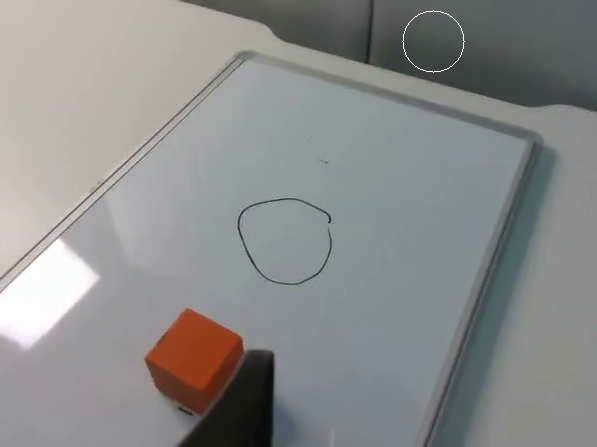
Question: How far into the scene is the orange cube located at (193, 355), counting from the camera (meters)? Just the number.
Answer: 0.393

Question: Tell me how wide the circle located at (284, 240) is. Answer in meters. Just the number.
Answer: 0.084

